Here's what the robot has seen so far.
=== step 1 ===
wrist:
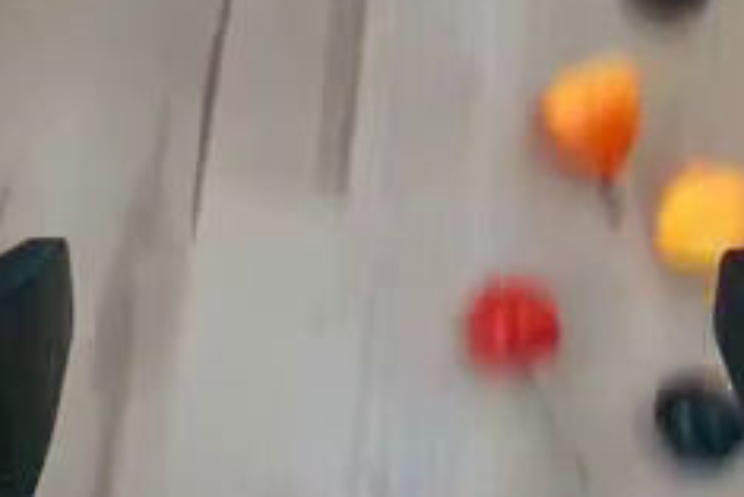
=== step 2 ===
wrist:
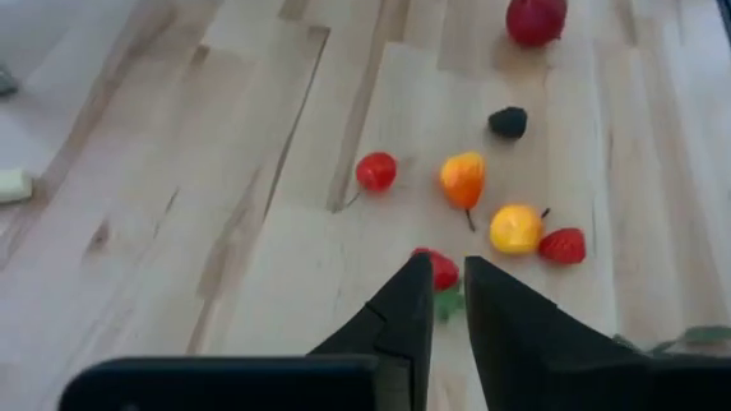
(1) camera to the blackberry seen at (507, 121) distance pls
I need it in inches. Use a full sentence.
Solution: The blackberry seen at (507, 121) is at a depth of 11.3 in.
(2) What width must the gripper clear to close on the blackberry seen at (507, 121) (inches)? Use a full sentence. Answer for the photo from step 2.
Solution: Measured across, the blackberry seen at (507, 121) comes to 1.1 in.
